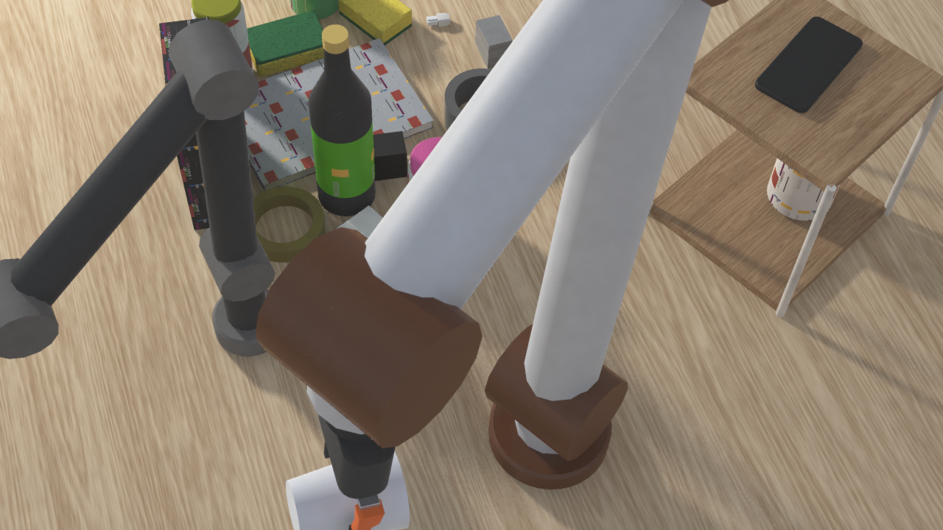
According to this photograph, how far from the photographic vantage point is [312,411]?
64.33 inches

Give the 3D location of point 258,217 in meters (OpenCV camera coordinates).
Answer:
(-0.276, -0.062, 1.786)

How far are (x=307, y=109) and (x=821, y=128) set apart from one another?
698 mm

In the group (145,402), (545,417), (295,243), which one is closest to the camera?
(545,417)

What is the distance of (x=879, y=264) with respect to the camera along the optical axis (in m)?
1.778

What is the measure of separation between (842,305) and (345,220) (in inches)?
25.43

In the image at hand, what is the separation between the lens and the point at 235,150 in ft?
4.538

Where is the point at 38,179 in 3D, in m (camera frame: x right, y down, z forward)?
(-0.571, -0.113, 1.814)

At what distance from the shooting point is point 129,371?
165.7 cm

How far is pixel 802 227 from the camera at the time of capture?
5.877 ft

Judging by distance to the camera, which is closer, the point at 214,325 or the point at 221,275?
the point at 221,275

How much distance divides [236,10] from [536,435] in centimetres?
69.9

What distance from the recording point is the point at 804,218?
1786 millimetres

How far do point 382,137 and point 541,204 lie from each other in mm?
227

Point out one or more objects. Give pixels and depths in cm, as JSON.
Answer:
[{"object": "phone", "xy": [808, 64], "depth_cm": 160.4}, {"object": "block", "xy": [492, 39], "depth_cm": 191.7}]

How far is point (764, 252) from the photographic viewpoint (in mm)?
1767

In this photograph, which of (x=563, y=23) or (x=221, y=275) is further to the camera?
(x=221, y=275)

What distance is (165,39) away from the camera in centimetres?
167.5
